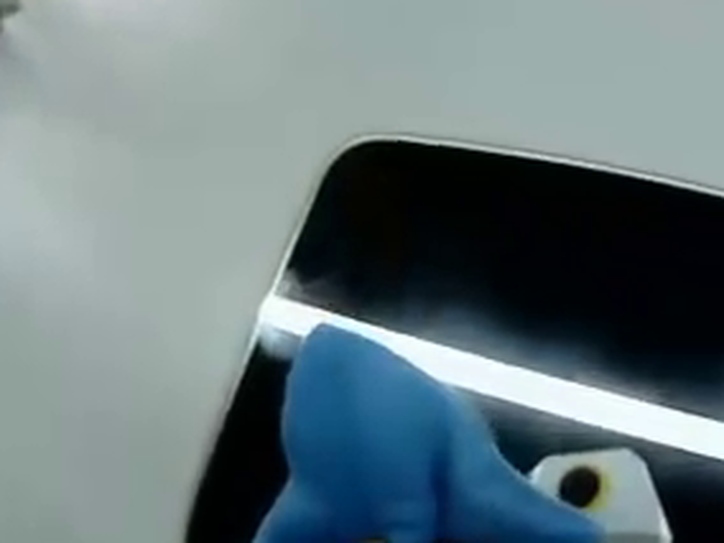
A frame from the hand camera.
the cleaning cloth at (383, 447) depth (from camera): 4.5 in
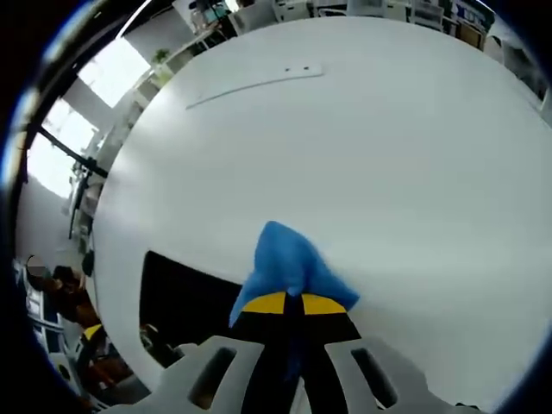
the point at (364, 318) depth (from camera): 4.3 in
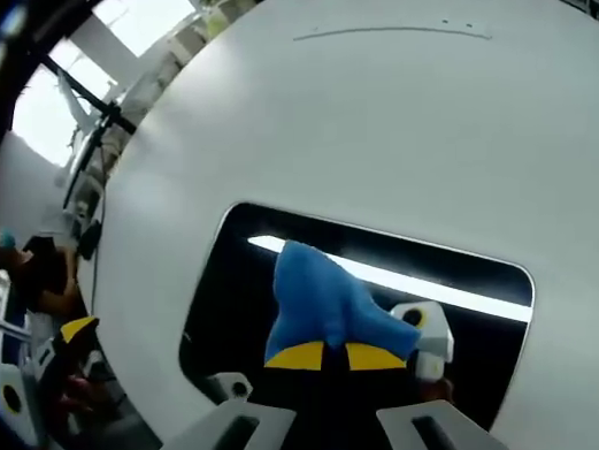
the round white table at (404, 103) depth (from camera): 6.9 in
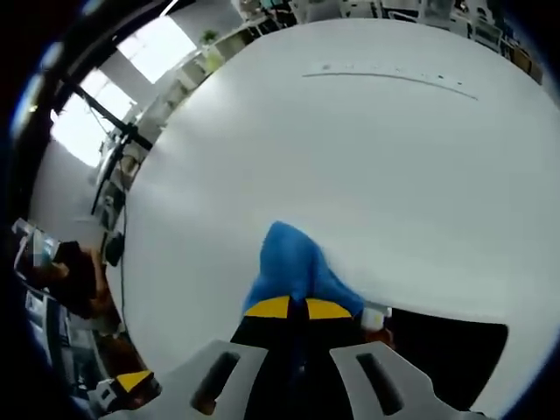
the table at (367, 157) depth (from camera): 6.3 in
